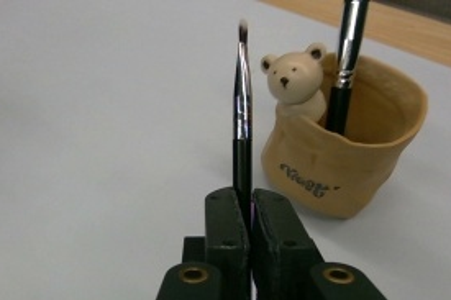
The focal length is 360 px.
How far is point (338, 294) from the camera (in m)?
0.063
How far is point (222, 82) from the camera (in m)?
0.321
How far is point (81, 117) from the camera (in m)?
0.311
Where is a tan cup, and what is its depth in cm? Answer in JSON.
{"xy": [330, 168], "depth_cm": 19.6}
